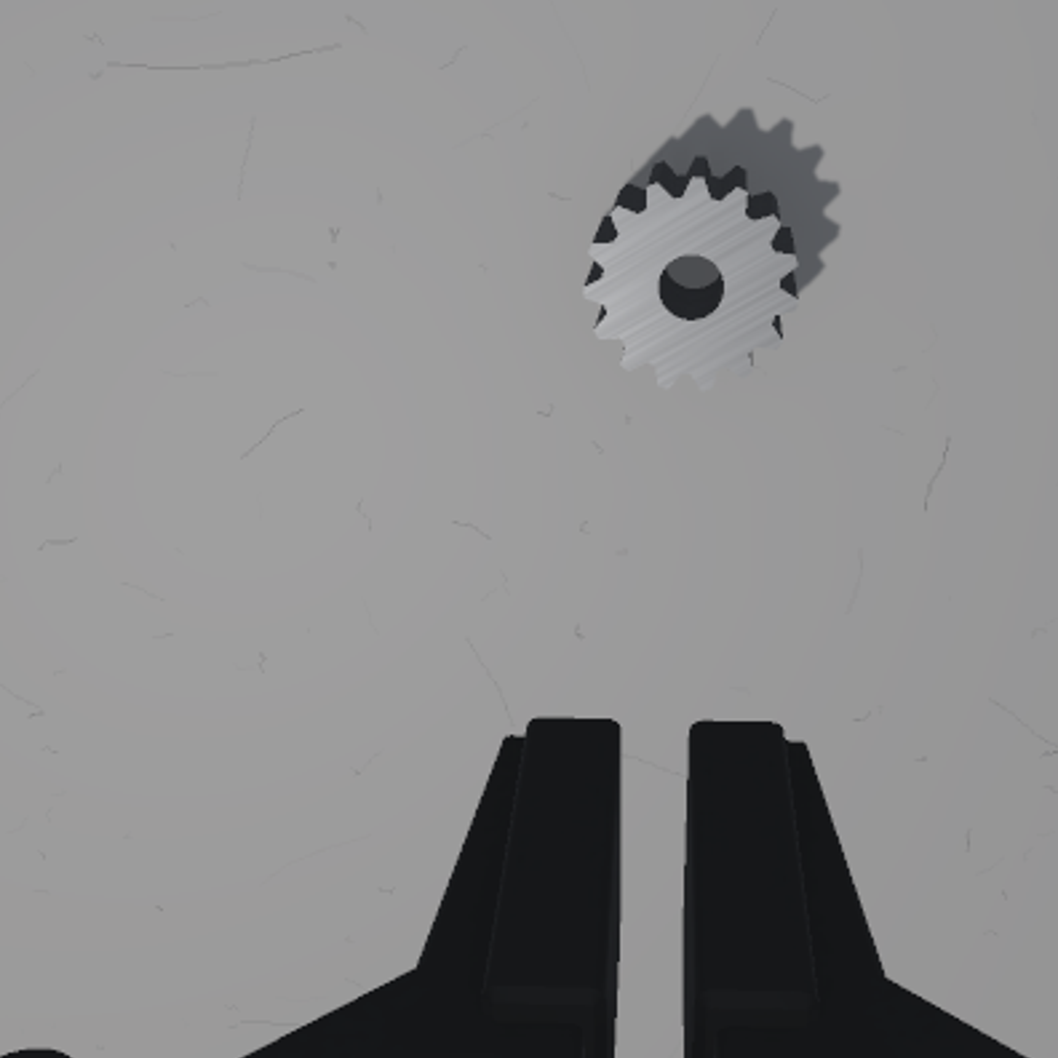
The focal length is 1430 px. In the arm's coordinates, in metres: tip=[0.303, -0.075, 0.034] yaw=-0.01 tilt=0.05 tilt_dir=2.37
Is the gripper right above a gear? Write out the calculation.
Gear: pixel (679, 311)
Going straight down, the gripper lands at: (696, 327)
Offset right in the picture ≈ -0.002 m
Offset up in the picture ≈ 0.002 m
Picture right, in the arm's axes = (cos(yaw), sin(yaw)) = (cos(-0.01), sin(-0.01)) = (1.000, -0.010)
Picture up, in the arm's axes = (-sin(yaw), cos(yaw)) = (0.010, 1.000)
Move = offset right * picture right + offset up * picture up = -0.002 * (1.000, -0.010) + 0.002 * (0.010, 1.000) = (-0.002, 0.002) m
Target = tip + move = (0.303, -0.075) + (-0.002, 0.002) = (0.301, -0.073) m
Length of the move = sqrt((-0.002)^2 + 0.002^2) = 0.003 m
Lined up (within 0.02 m)? 0.003 < 0.02, so yes
